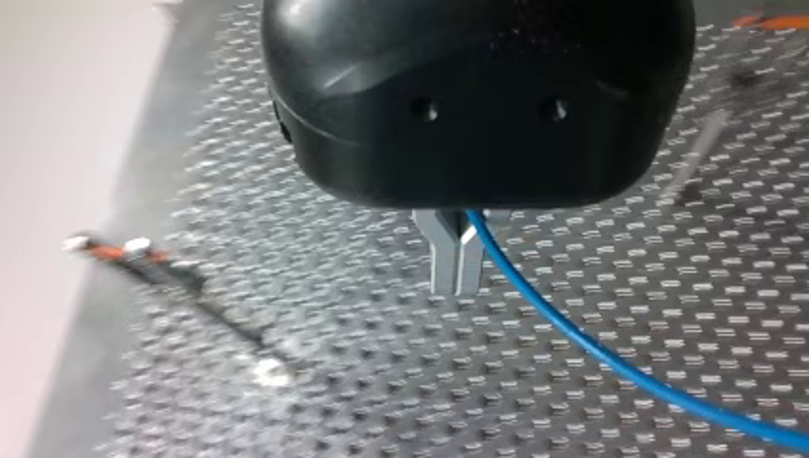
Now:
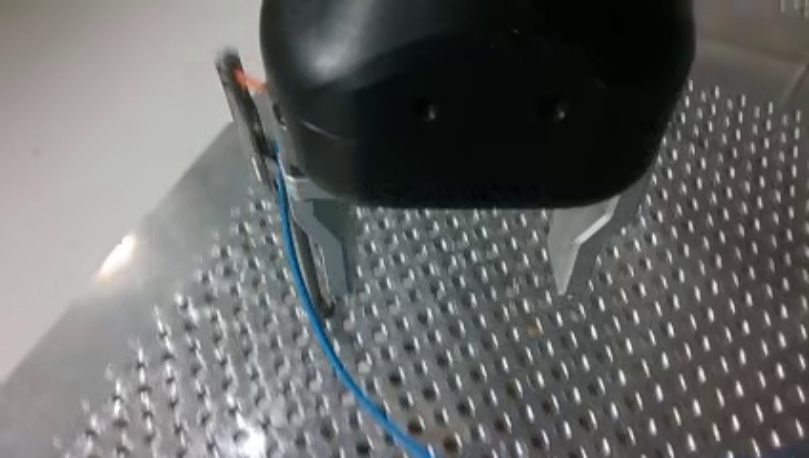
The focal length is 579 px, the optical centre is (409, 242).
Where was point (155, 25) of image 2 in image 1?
[13, 100]
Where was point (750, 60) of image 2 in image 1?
out of view
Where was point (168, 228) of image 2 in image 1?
[97, 308]
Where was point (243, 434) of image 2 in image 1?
out of view
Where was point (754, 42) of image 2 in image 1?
out of view
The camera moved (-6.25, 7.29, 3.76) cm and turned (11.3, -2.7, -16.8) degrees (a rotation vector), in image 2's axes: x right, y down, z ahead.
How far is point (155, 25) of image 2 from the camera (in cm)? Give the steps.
In image 1: (13, 100)
Lens distortion: small
With the camera's turn undone = (13, 100) rotated by (-11.3, 2.7, 16.8) degrees = (105, 122)
Disparity in y = 122 - 25 = 97 px
Pixels from centre = 122 - 242 = -120 px
Depth = (focal length · move down - pixels from centre · move ahead) / disparity = (579 · 7.29 - (-120) · 3.76) / 97 = (4220.91 - (-451.2)) / 97 = 4672.11 / 97 = 48.2 cm
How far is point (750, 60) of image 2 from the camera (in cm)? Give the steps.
In image 1: out of view, so can't triangulate
Estimated depth ≈ 47.3 cm
